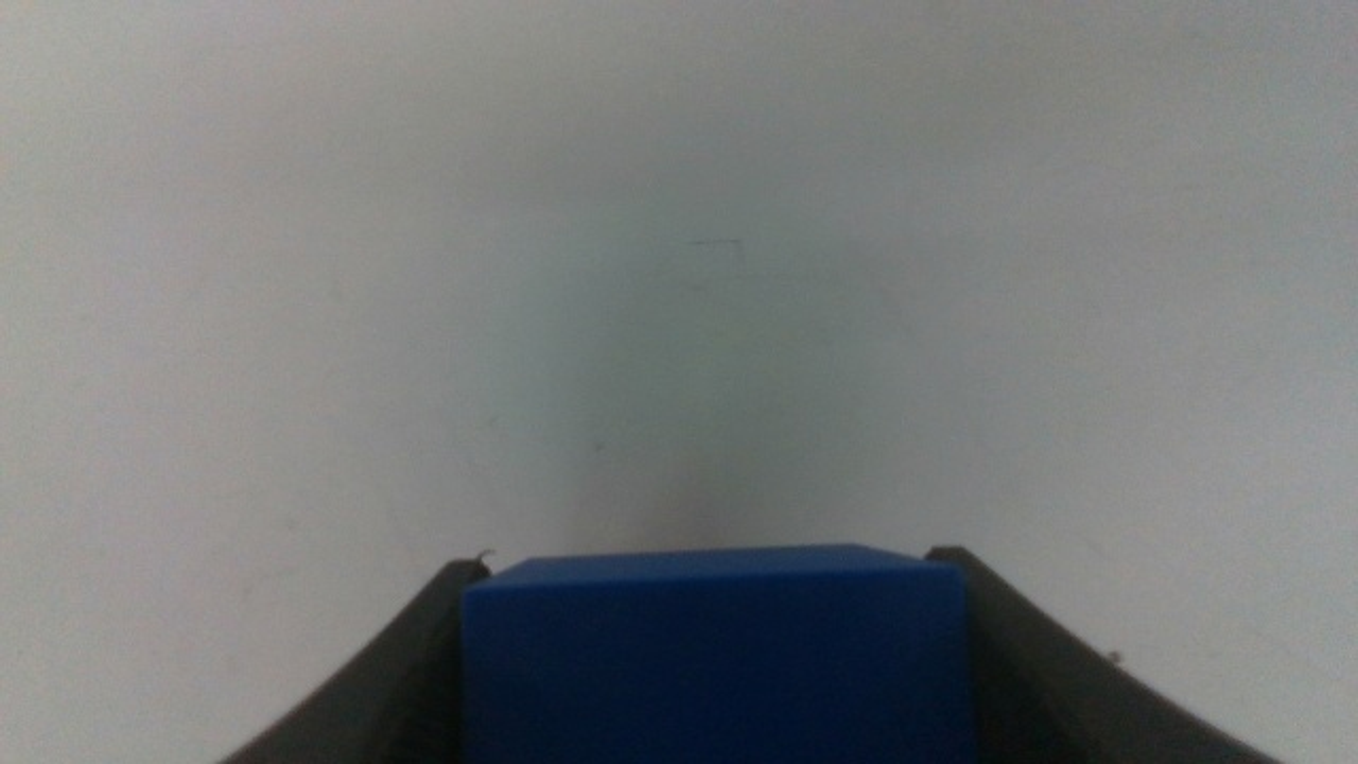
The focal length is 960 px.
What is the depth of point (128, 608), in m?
0.248
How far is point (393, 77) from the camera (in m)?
0.285
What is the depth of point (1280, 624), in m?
0.270
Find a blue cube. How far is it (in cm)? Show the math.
Position in the image: (733, 656)
Edges: (463, 654), (966, 654)
Size in pixels = 966 − 463 = 503 px
Actual size ≈ 5.3 cm
Depth = focal length × actual size ÷ size in pixels = 960 × 5.3 ÷ 503 = 10.1 cm
